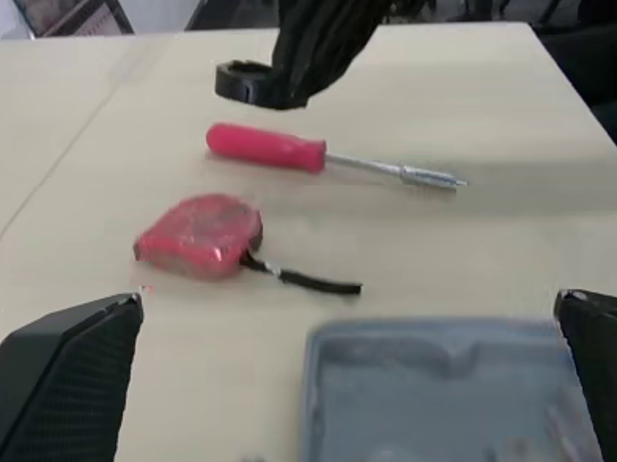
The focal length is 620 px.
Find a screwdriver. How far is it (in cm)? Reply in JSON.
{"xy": [266, 145], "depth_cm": 41.8}
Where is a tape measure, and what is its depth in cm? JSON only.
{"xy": [202, 234], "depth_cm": 33.4}
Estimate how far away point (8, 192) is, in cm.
42.8
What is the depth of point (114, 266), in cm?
35.1
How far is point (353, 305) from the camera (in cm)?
31.3
